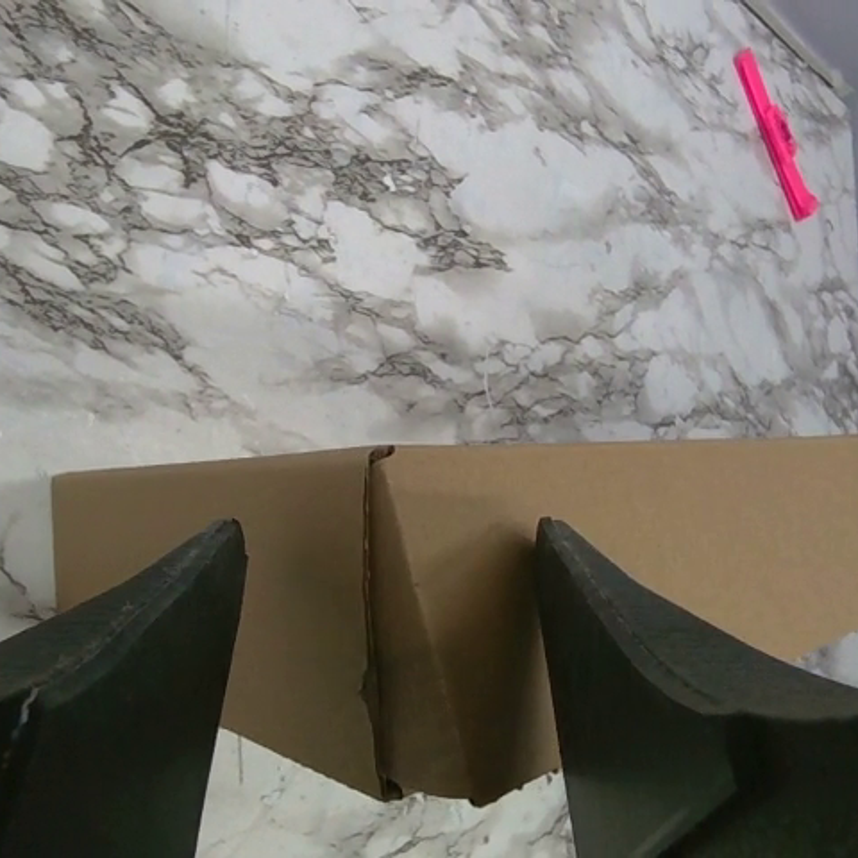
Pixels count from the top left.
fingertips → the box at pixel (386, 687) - 28 millimeters
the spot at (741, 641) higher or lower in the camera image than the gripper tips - lower
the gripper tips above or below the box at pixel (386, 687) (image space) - above
